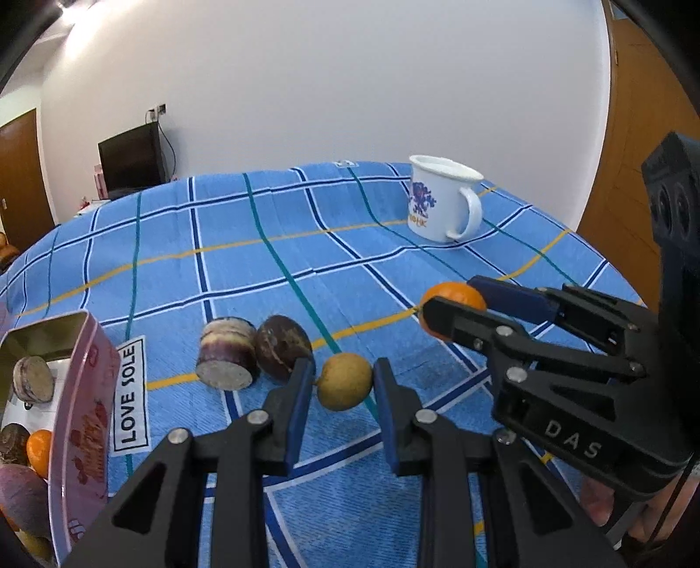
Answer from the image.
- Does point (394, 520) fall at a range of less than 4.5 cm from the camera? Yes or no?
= No.
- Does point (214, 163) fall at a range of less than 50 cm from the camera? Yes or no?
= No.
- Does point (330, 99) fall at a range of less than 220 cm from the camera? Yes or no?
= Yes.
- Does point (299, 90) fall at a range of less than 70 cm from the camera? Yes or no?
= No.
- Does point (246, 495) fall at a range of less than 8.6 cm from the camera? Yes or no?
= Yes.
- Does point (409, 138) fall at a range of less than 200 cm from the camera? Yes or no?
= Yes.
